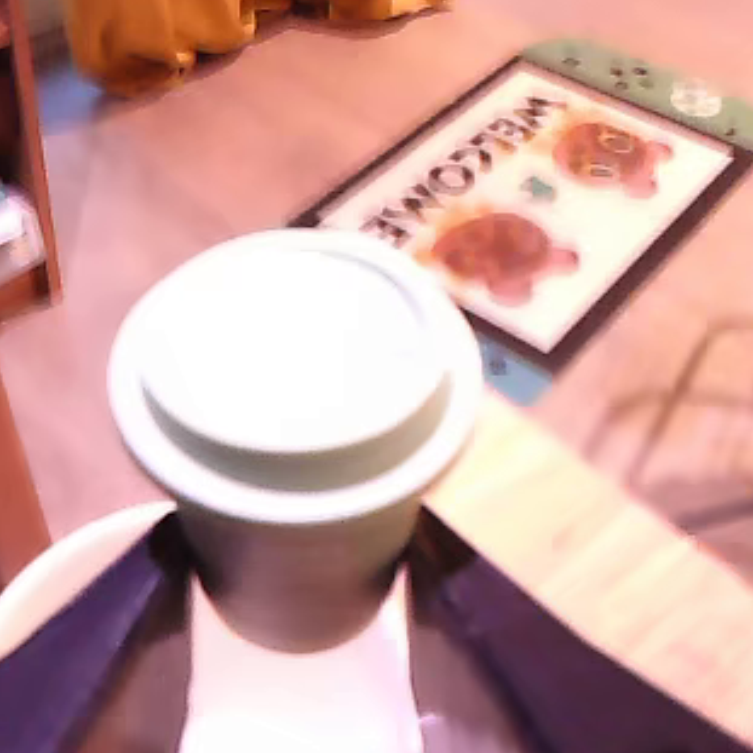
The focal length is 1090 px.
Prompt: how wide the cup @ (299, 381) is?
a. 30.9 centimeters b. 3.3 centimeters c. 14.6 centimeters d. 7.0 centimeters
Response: b

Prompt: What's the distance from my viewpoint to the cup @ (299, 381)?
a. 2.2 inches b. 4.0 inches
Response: b

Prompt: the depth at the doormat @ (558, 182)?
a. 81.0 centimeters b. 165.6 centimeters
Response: b

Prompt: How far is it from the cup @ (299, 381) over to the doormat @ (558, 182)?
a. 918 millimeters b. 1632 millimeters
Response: b

